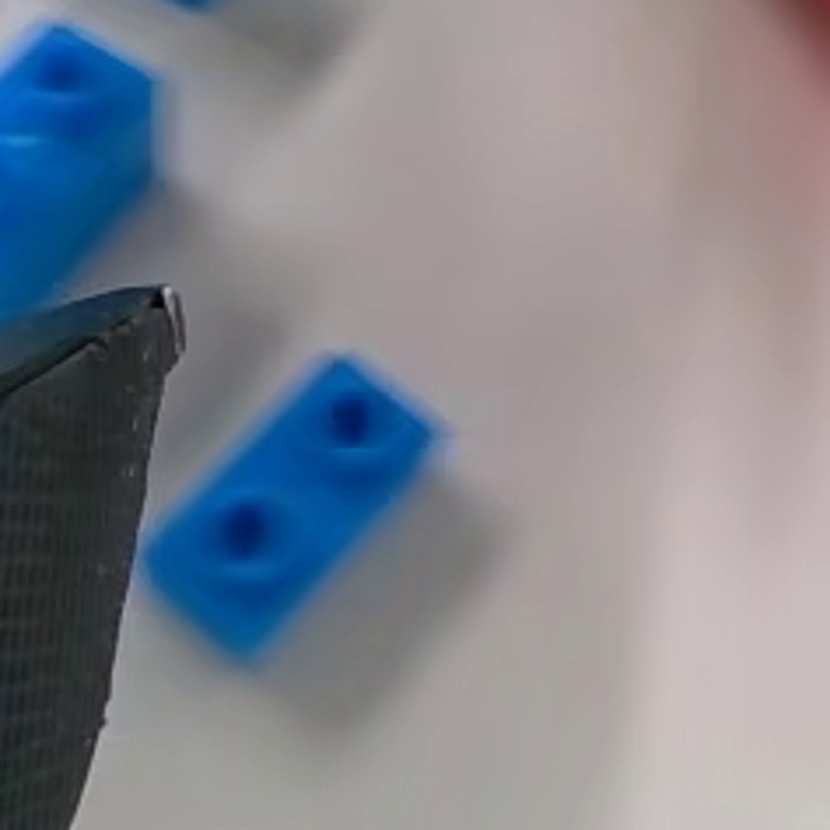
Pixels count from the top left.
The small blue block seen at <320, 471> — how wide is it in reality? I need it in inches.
roughly 0.6 in
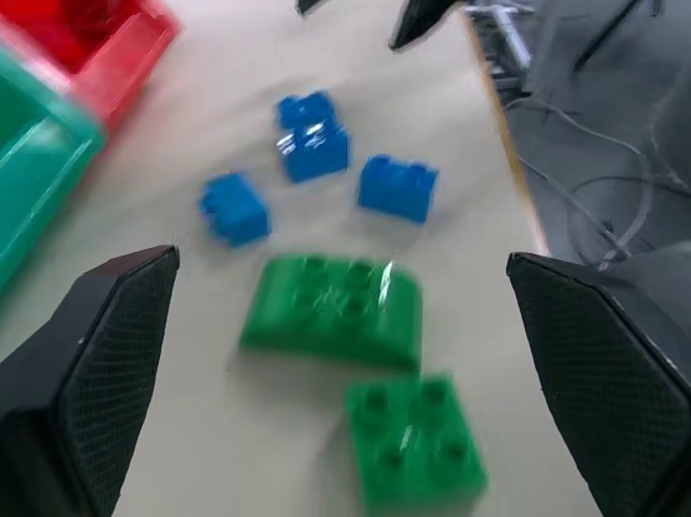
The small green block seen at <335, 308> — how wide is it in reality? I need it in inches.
roughly 1.4 in
